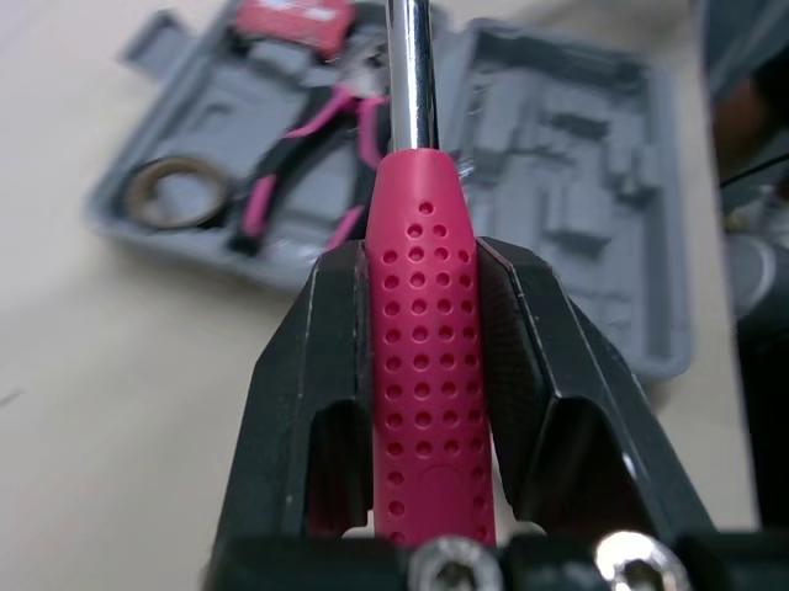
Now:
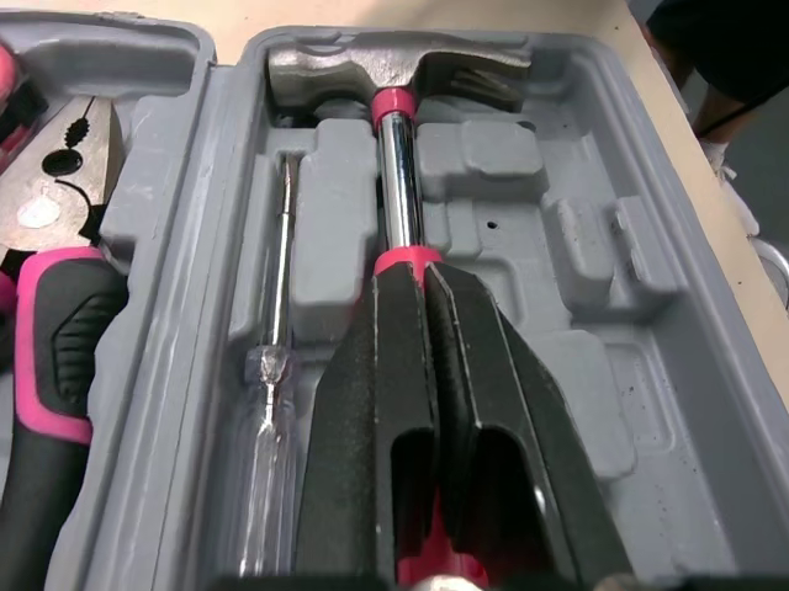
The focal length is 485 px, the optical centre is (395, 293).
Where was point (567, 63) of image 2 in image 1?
[638, 74]
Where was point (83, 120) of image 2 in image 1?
[382, 45]
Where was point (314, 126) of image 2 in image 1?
[491, 76]
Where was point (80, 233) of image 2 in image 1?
[382, 95]
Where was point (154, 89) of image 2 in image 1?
hidden
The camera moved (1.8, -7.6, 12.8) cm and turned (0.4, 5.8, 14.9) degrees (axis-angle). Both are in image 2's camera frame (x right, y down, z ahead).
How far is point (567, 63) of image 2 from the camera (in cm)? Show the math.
In image 1: (638, 74)
Lens distortion: small
With the camera's turn undone = (638, 74) rotated by (-0.4, -5.8, -14.9) degrees = (519, 40)
Disparity in x = 519 − 567 = -48 px
Pixels from centre = 519 − 395 = 124 px
Depth = (focal length × move right − pixels from centre × move ahead) / disparity = (485 × 1.8 − 124 × 12.8) / (-48) = (873 − 1587.2) / (-48) = -714.2 / (-48) = 14.9 cm
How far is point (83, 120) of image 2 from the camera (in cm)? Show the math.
In image 1: (382, 45)
Lens distortion: small
With the camera's turn undone = (382, 45) rotated by (-0.4, -5.8, -14.9) degrees = (269, 64)
Disparity in x = 269 − 83 = 186 px
Pixels from centre = 269 − 395 = -126 px
Depth = (focal length × move right − pixels from centre × move ahead) / disparity = (485 × 1.8 − (-126) × 12.8) / 186 = (873 − (-1612.8)) / 186 = 2485.8 / 186 = 13.4 cm
